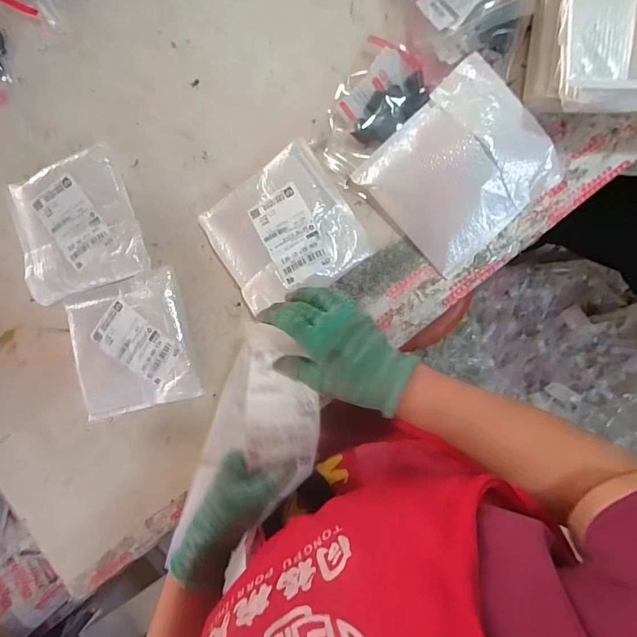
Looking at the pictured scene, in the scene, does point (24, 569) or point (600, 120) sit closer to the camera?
point (600, 120)

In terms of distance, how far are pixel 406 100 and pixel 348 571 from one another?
0.538 m

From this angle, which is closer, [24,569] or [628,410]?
[24,569]

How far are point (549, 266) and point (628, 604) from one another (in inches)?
53.00

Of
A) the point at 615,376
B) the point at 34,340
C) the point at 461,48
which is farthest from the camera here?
the point at 615,376

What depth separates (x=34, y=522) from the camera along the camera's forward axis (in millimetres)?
611

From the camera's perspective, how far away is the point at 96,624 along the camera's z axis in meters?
0.855

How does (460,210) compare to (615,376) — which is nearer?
(460,210)

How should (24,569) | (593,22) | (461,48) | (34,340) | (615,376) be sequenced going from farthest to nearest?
(615,376) → (24,569) → (34,340) → (461,48) → (593,22)

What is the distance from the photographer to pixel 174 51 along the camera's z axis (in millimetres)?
568

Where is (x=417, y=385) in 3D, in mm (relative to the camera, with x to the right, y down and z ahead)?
(87, 59, 373)

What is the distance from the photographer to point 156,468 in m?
0.601

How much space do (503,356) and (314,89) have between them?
112.6 cm

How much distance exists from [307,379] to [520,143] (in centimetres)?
38.5

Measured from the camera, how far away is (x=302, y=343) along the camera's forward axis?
379mm

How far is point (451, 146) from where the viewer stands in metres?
0.508

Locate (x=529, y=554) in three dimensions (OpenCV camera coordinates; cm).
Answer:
(11.3, 12.8, 23.2)

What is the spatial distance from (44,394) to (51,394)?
13mm

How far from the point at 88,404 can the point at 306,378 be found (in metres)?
0.379

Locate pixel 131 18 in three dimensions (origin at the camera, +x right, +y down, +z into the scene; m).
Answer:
(-0.276, -0.443, 0.563)

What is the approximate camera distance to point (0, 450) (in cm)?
60.6

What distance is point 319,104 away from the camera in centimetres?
57.0

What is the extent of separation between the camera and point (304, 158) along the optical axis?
0.547 m
